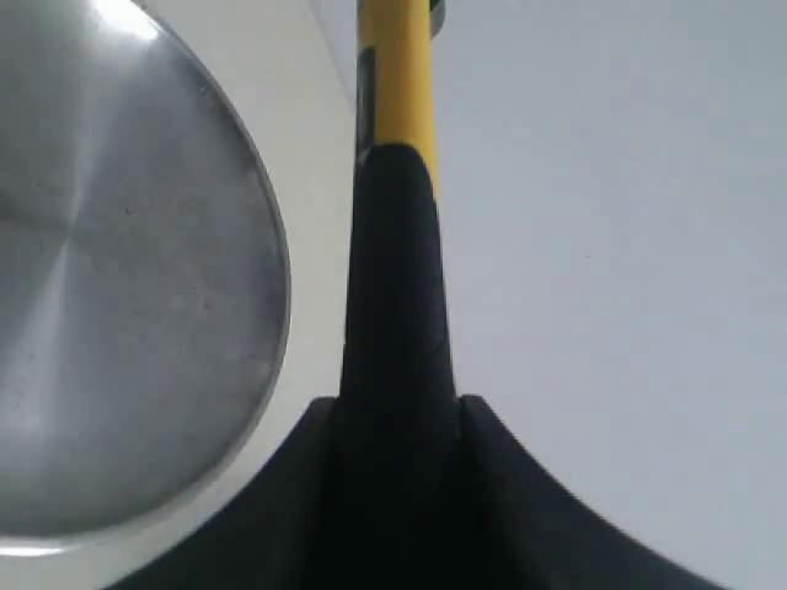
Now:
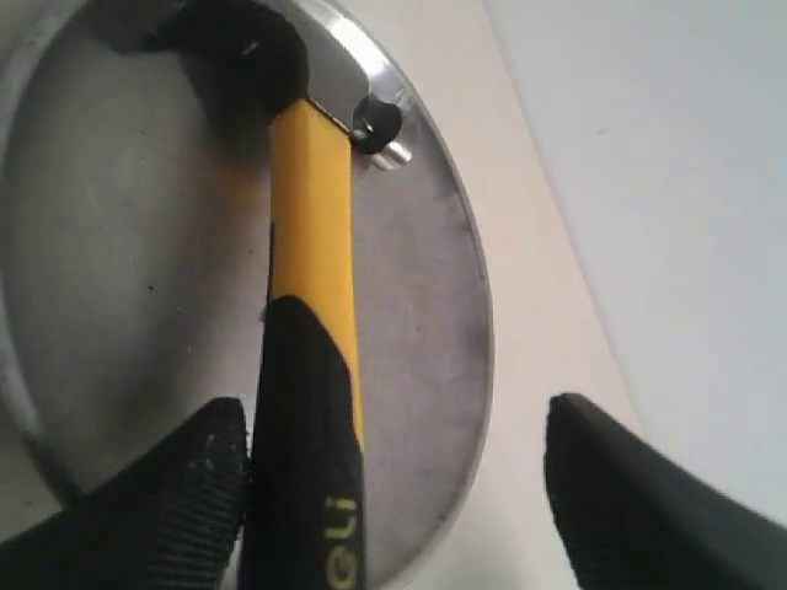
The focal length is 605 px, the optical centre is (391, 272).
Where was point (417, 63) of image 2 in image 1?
[234, 82]
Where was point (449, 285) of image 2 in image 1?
[237, 274]
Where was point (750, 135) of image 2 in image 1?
[544, 172]
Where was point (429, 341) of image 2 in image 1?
[206, 321]
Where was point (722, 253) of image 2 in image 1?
[531, 280]
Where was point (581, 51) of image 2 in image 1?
hidden
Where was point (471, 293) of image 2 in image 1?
[261, 284]
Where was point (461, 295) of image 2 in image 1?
[250, 285]
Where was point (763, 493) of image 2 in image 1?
hidden
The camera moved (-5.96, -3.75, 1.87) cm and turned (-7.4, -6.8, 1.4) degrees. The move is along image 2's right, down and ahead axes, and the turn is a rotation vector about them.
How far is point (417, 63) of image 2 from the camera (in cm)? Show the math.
Match in image 1: (234, 82)
Lens distortion: small
Corrected for the turn = (234, 82) rotated by (7.4, 6.8, -1.4) degrees = (297, 1)
Disparity in x = 297 - 417 = -120 px
Pixels from centre = 297 - 391 = -94 px
Depth = (focal length * move right - pixels from centre * move ahead) / disparity = (605 * (-5.96) - (-94) * 1.87) / (-120) = (-3605.8 - (-175.78)) / (-120) = -3430.02 / (-120) = 28.6 cm
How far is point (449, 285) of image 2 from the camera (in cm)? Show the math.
Match in image 1: (237, 274)
Lens distortion: small
Corrected for the turn = (237, 274) rotated by (7.4, 6.8, -1.4) degrees = (310, 199)
Disparity in x = 310 - 449 = -139 px
Pixels from centre = 310 - 391 = -81 px
Depth = (focal length * move right - pixels from centre * move ahead) / disparity = (605 * (-5.96) - (-81) * 1.87) / (-139) = (-3605.8 - (-151.47)) / (-139) = -3454.33 / (-139) = 24.9 cm
